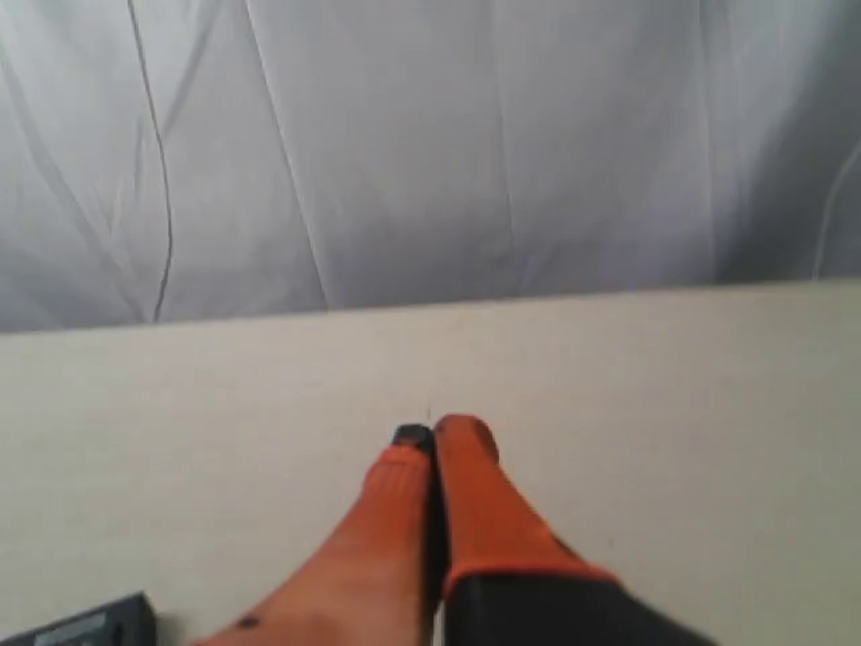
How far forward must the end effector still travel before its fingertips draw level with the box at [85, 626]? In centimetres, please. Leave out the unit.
19.4
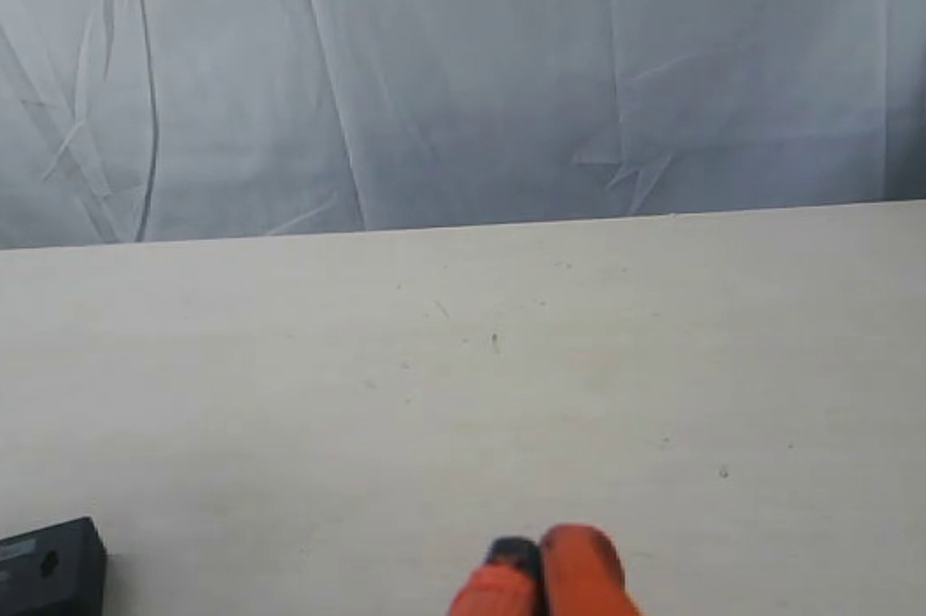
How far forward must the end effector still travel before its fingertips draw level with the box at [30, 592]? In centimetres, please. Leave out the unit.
19.6
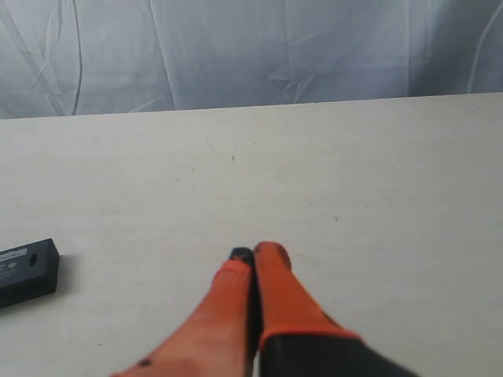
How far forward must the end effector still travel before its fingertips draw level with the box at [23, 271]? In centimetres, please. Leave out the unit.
19.7
